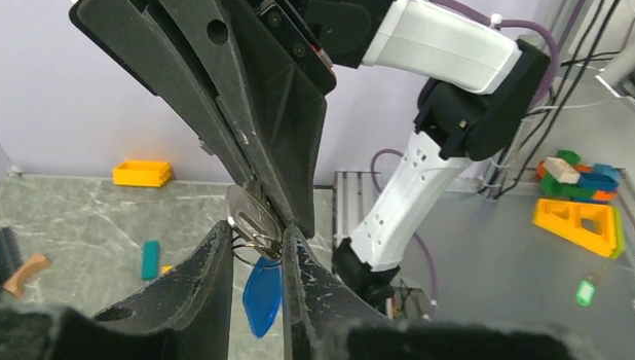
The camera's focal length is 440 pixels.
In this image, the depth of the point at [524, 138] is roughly 0.814 meters.
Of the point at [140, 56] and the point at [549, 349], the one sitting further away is the point at [140, 56].
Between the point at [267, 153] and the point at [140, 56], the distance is 0.065 meters.
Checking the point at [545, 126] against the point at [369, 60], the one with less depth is the point at [369, 60].
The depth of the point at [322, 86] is 0.210 meters.
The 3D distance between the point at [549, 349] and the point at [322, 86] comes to 0.184 meters.
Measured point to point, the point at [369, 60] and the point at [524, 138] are 0.578 meters apart.
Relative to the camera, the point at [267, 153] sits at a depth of 0.157 meters.
